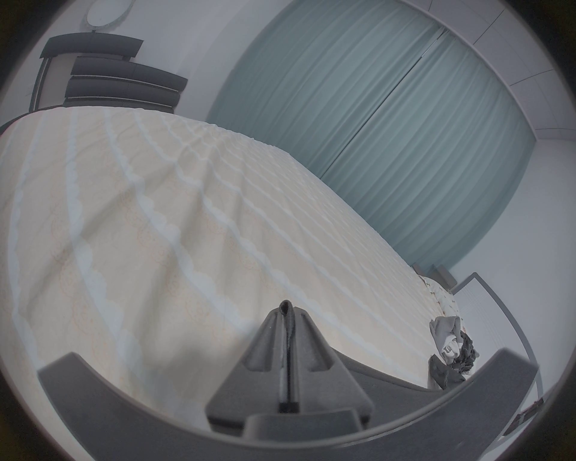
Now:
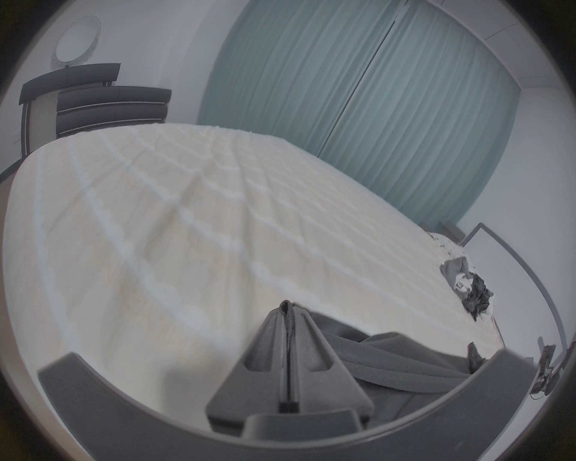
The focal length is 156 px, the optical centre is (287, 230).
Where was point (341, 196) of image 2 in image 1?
[336, 233]
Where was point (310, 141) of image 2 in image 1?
[316, 161]
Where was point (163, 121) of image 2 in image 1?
[172, 109]
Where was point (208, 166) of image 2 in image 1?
[162, 173]
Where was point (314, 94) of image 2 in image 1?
[329, 113]
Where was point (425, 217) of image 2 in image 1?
[419, 258]
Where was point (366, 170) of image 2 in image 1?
[367, 201]
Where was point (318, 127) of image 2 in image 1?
[326, 147]
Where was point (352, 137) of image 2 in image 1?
[359, 165]
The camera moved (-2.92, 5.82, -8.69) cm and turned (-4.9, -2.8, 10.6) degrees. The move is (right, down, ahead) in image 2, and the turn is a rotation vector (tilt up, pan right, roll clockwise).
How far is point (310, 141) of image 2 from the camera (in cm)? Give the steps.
In image 1: (316, 161)
Lens distortion: too large to triangulate
Depth by eye ≈ 136.1 cm
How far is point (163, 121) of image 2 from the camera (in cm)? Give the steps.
In image 1: (172, 109)
Lens distortion: too large to triangulate
Depth by eye ≈ 124.5 cm
